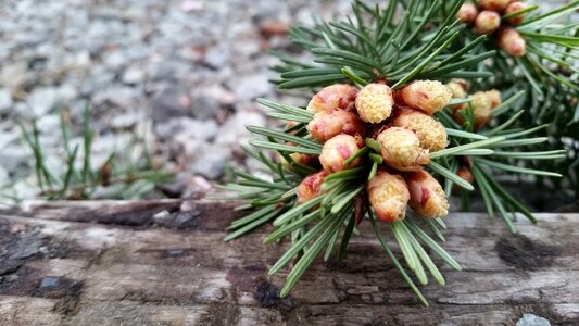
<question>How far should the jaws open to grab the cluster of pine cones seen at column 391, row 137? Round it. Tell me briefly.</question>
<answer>3 cm wide.</answer>
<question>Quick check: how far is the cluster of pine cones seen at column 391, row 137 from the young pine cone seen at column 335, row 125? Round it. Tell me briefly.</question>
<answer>Roughly 1 cm.</answer>
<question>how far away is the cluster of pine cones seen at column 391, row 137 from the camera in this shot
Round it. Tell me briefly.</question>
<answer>14 cm, roughly.</answer>
